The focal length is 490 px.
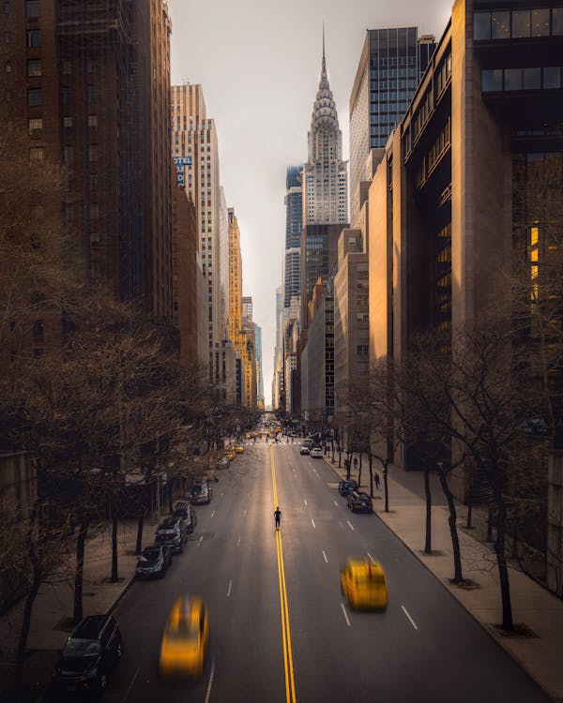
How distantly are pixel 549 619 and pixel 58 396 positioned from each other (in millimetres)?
19353

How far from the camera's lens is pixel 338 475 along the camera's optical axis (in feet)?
186

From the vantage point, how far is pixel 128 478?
3144cm

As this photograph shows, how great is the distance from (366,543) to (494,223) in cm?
2659

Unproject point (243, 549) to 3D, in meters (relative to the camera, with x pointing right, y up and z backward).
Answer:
(-2.09, -10.90, -26.77)

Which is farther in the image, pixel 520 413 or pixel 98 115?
pixel 98 115

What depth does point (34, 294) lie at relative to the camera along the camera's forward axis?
24.0m

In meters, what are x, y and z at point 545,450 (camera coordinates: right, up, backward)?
(11.24, -4.21, -20.73)

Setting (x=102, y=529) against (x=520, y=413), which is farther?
(x=102, y=529)

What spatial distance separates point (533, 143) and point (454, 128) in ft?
21.7

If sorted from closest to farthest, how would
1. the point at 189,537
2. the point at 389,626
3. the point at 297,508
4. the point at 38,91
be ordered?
1. the point at 389,626
2. the point at 189,537
3. the point at 297,508
4. the point at 38,91

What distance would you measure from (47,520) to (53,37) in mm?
51083

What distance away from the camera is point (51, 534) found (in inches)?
512

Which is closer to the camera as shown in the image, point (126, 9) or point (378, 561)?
point (378, 561)

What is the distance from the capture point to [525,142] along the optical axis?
3966 cm

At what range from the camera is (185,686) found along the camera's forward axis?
1339cm

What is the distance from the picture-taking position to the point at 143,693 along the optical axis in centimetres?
1307

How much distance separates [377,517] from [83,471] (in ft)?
76.6

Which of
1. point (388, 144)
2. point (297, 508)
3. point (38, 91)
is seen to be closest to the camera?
point (297, 508)

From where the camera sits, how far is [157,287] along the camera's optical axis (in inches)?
2709

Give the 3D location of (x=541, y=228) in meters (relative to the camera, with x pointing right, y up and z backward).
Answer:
(11.54, 5.47, -21.59)

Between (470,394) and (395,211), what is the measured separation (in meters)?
45.1

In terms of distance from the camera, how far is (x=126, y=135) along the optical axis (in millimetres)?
59312
